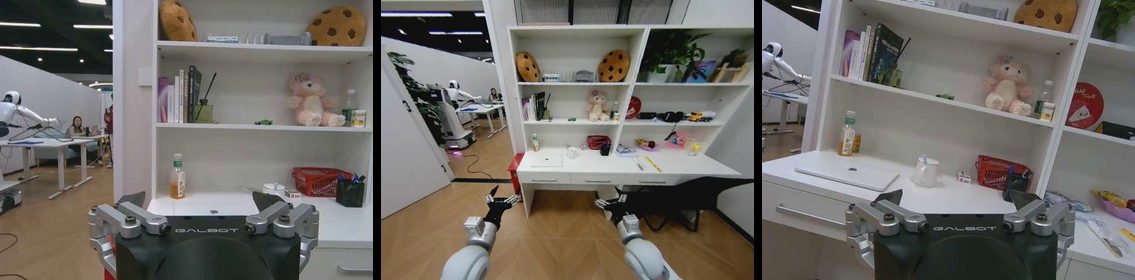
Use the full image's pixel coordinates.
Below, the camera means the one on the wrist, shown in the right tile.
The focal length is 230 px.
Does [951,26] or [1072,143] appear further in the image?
[1072,143]

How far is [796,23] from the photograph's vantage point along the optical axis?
13.795 feet

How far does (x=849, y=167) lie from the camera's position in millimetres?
856

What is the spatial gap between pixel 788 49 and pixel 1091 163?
5178mm

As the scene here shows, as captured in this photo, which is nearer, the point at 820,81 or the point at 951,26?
the point at 951,26

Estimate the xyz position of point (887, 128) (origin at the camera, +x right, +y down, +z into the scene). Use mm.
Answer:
(-311, -67, 1220)

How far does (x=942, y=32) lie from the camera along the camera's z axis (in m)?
1.122

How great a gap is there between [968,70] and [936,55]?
0.587 feet

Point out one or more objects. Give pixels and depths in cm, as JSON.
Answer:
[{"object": "laptop", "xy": [847, 171], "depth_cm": 80.4}, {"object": "tiny toy car", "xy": [945, 96], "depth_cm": 99.2}, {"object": "basket", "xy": [996, 171], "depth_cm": 101.3}]

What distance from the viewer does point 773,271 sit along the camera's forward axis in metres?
1.022

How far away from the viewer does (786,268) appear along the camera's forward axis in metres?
1.070

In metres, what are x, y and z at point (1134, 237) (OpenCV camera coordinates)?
(0.675, 0.345, 0.807)

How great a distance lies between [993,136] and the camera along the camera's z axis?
1.176 m

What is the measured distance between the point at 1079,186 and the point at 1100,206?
0.457ft

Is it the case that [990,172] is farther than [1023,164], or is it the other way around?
[1023,164]

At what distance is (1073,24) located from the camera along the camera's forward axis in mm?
945

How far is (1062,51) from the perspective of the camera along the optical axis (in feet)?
3.322

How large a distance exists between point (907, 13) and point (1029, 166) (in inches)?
35.33
